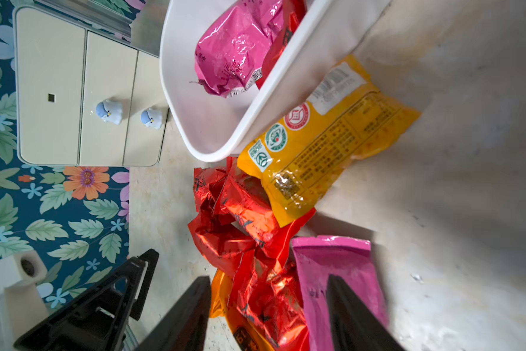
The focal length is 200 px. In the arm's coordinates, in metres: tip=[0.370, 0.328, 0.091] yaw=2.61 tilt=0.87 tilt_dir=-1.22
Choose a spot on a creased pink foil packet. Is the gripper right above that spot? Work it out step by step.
Creased pink foil packet: pixel (327, 255)
Where the gripper would land: (314, 258)
Gap right in the picture: about 0.006 m
Gap up in the picture: about 0.001 m
Picture right, in the arm's axes = (cos(yaw), sin(yaw)) = (cos(2.61), sin(2.61)) = (-0.862, 0.507)
Picture up, in the arm's axes = (-sin(yaw), cos(yaw)) = (-0.507, -0.862)
Move = gap right * picture right + gap up * picture up = 0.006 * (-0.862, 0.507) + 0.001 * (-0.507, -0.862) = (-0.006, 0.002) m
Goal = tip + move = (0.370, 0.328) + (-0.006, 0.002) = (0.364, 0.330) m
Length of the move = sqrt((-0.006)^2 + 0.002^2) = 0.006 m
Lined up (within 0.02 m)? 0.006 < 0.02, so yes
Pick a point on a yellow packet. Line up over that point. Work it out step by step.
Yellow packet: pixel (349, 121)
Where the gripper would land: (314, 258)
Gap right in the picture: about 0.031 m
Gap up in the picture: about 0.076 m
Picture right, in the arm's axes = (cos(yaw), sin(yaw)) = (cos(2.61), sin(2.61)) = (-0.862, 0.507)
Picture up, in the arm's axes = (-sin(yaw), cos(yaw)) = (-0.507, -0.862)
Move = gap right * picture right + gap up * picture up = 0.031 * (-0.862, 0.507) + 0.076 * (-0.507, -0.862) = (-0.065, -0.050) m
Goal = tip + move = (0.370, 0.328) + (-0.065, -0.050) = (0.305, 0.278) m
Length of the move = sqrt((-0.065)^2 + (-0.050)^2) = 0.082 m
Already lined up (within 0.02 m)? 0.082 >= 0.02, so no
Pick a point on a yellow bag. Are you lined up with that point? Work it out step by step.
Yellow bag: pixel (254, 344)
Where the gripper would land: (314, 258)
Gap right in the picture: about -0.052 m
Gap up in the picture: about -0.076 m
Picture right, in the arm's axes = (cos(yaw), sin(yaw)) = (cos(2.61), sin(2.61)) = (-0.862, 0.507)
Picture up, in the arm's axes = (-sin(yaw), cos(yaw)) = (-0.507, -0.862)
Move = gap right * picture right + gap up * picture up = -0.052 * (-0.862, 0.507) + (-0.076) * (-0.507, -0.862) = (0.083, 0.039) m
Goal = tip + move = (0.370, 0.328) + (0.083, 0.039) = (0.453, 0.367) m
Length of the move = sqrt(0.083^2 + 0.039^2) = 0.092 m
Lined up (within 0.02 m)? 0.092 >= 0.02, so no
